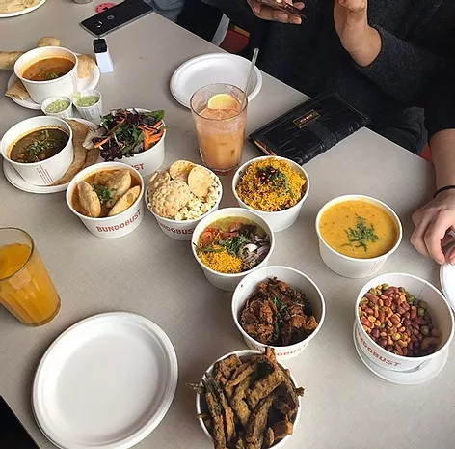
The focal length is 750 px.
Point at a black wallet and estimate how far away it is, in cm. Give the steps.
Location: (309, 128)
Edge pixels: (255, 146), (361, 112)
Apparent size = √((361 - 255)² + (146 - 112)²) = 111 px
True size ≈ 16.5 cm
Distance from the camera = focal length · true size / apparent size = 750 · 16.5 / 111 = 111.5 cm
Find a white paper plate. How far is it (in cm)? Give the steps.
Location: (405, 376)
Edge pixels: (363, 363), (440, 372)
Apparent size = √((440 - 363)² + (372 - 363)²) = 78 px
True size ≈ 9.1 cm
Distance from the camera = focal length · true size / apparent size = 750 · 9.1 / 78 = 87.5 cm
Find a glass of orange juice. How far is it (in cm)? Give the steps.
Location: (220, 126)
Edge pixels: (217, 84), (224, 174)
Apparent size = √((224 - 217)² + (174 - 84)²) = 90 px
True size ≈ 13.0 cm
Distance from the camera = focal length · true size / apparent size = 750 · 13.0 / 90 = 108.3 cm
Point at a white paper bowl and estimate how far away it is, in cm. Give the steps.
Location: (243, 357)
Edge pixels: (200, 380), (300, 415)
Apparent size = √((300 - 200)² + (415 - 380)²) = 106 px
True size ≈ 12.2 cm
Distance from the camera = focal length · true size / apparent size = 750 · 12.2 / 106 = 86.3 cm
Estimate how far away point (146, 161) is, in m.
1.091
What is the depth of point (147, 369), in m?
0.916
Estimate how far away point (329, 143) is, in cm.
111.2
